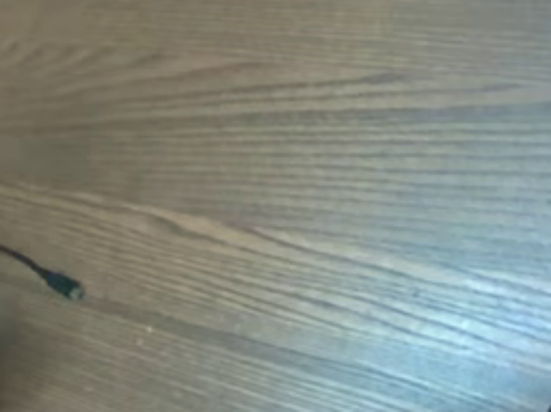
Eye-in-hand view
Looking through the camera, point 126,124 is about 21.0 in away.
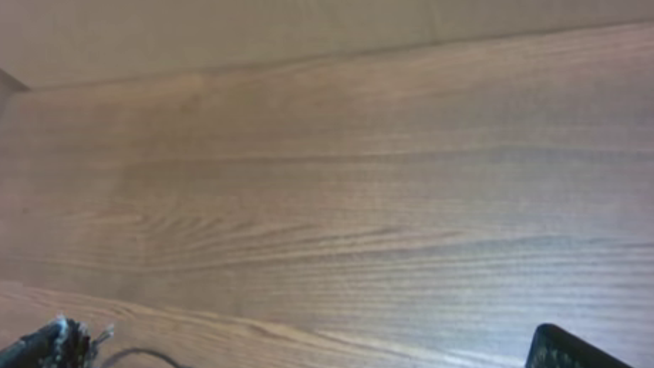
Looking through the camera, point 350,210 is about 21.7 in away.
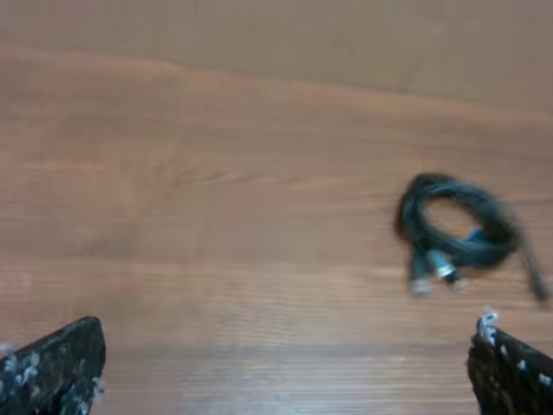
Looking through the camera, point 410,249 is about 13.9 in away.
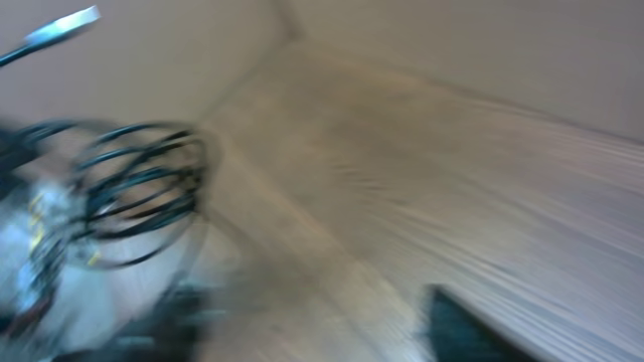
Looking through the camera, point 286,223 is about 24.4 in away.
